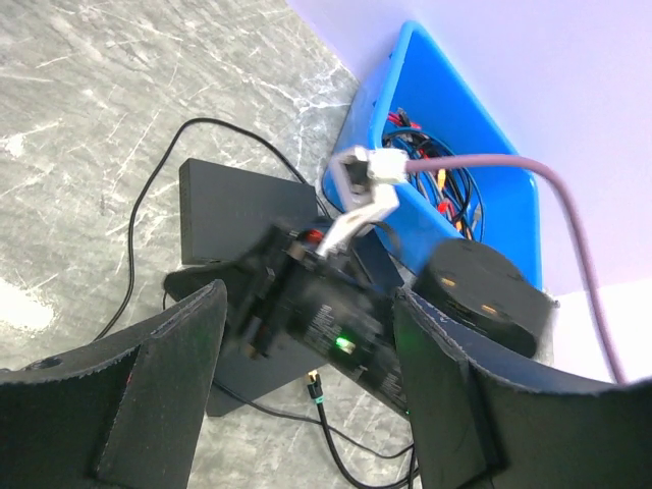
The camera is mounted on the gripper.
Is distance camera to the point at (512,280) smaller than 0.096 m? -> No
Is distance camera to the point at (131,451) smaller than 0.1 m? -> Yes
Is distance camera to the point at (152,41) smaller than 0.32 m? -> No
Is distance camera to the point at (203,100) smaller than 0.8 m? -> Yes
